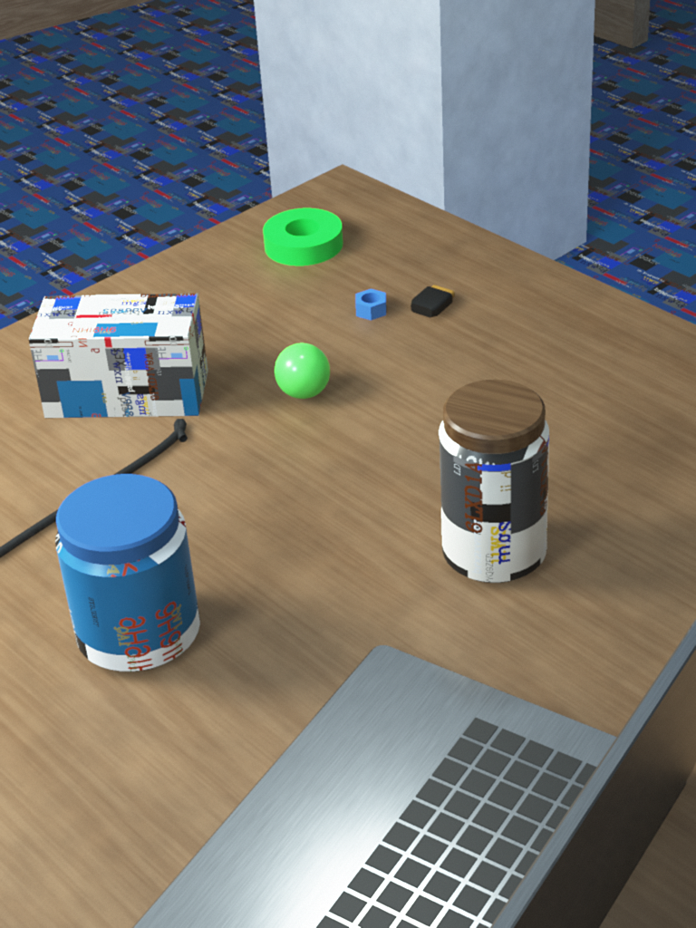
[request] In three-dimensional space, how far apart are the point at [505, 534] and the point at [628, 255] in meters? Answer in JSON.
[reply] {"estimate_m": 1.82}
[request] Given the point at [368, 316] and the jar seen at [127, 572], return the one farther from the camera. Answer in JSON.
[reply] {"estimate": "point at [368, 316]"}
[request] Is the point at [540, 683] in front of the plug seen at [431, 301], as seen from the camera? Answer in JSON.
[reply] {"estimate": true}
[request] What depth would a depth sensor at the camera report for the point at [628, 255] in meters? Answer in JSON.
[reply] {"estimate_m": 2.85}
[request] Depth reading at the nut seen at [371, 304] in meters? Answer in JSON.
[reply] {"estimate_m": 1.41}
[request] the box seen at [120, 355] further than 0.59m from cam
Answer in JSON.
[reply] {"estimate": true}
